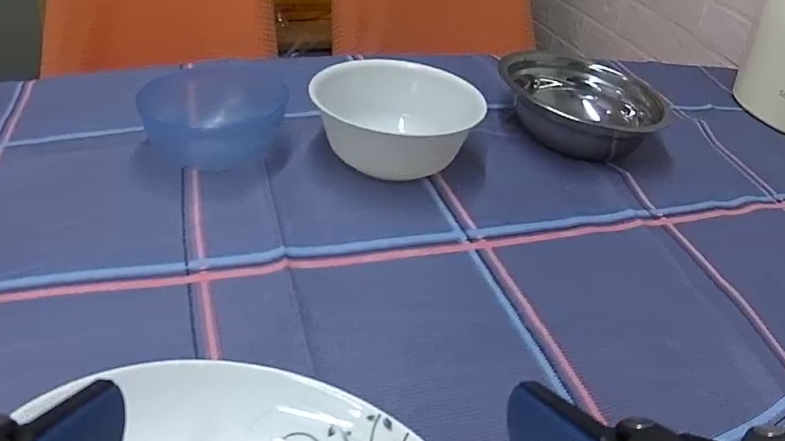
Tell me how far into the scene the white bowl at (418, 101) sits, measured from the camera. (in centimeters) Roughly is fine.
43 centimeters

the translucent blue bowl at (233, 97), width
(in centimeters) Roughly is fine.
9 centimeters

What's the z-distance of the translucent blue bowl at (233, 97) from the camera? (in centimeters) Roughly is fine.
42 centimeters

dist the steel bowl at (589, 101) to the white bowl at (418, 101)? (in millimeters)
161 millimeters

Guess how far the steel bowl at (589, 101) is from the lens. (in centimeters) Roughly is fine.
47 centimeters

